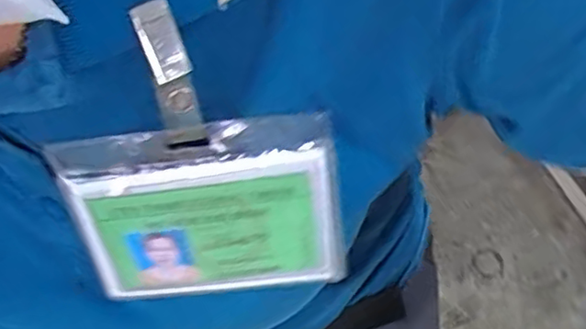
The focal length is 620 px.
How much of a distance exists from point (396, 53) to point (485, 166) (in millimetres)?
1348

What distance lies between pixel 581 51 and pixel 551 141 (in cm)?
4.4

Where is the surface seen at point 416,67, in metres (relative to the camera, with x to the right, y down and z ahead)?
(0.040, -0.032, 0.203)

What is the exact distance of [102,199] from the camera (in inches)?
9.03

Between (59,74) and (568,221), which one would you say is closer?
(59,74)

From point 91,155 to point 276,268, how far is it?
0.09 m

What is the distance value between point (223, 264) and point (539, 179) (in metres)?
1.34

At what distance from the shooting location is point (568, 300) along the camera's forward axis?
1345 mm

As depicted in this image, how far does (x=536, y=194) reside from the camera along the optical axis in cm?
144.4

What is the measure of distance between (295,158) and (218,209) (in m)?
0.04

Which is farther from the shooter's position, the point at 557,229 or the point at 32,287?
the point at 557,229

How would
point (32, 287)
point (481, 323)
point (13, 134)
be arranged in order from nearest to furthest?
point (13, 134), point (32, 287), point (481, 323)

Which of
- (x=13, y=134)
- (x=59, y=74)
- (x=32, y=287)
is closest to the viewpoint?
(x=59, y=74)

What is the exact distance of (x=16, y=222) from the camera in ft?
0.82

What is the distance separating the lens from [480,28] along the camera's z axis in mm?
189

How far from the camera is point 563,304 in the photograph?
4.400 ft

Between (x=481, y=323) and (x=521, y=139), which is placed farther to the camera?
(x=481, y=323)

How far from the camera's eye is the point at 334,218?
24.2cm

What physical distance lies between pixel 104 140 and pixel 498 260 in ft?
4.31

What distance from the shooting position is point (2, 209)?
246 millimetres

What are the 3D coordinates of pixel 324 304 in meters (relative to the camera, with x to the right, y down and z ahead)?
(0.020, 0.091, 0.404)

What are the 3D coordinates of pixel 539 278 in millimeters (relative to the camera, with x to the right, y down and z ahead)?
(541, 251, 1369)

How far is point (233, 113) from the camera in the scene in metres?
0.21
